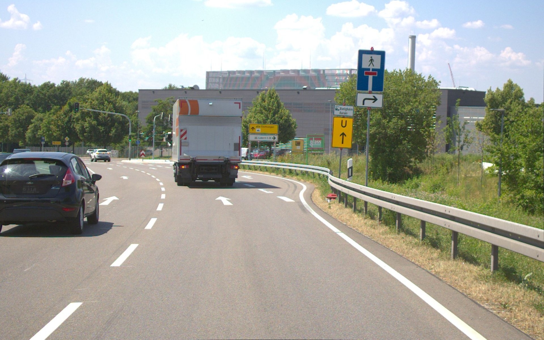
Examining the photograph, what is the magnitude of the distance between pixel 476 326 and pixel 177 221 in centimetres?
1247

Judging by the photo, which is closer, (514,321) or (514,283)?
(514,321)

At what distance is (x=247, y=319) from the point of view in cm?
876

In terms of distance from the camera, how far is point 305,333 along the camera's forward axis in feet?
26.7

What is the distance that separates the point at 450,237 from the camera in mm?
15949

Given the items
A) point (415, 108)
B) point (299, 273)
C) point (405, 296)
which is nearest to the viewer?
point (405, 296)

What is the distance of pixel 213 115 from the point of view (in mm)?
38122

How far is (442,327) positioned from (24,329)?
3595 mm

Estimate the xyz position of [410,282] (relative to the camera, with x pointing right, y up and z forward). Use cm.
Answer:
(163, -134, 1129)

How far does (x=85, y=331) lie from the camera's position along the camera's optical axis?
8.18 meters

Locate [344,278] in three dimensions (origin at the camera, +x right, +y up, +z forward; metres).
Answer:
(0.89, -1.32, 11.60)

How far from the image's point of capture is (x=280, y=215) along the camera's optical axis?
22.6 meters

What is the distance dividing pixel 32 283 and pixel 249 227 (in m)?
8.05

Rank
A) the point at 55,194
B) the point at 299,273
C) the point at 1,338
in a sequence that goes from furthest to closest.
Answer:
1. the point at 55,194
2. the point at 299,273
3. the point at 1,338

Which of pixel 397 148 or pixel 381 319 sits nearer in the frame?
pixel 381 319

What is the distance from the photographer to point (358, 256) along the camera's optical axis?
13961 mm

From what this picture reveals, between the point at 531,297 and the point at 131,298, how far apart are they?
13.5ft

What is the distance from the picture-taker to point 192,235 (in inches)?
682

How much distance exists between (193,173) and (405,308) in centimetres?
2897

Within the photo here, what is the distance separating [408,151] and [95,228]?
45105mm

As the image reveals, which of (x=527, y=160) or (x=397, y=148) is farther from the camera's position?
(x=397, y=148)

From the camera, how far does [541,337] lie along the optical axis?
8123mm

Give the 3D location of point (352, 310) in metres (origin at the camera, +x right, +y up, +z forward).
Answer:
(0.79, -1.38, 9.33)
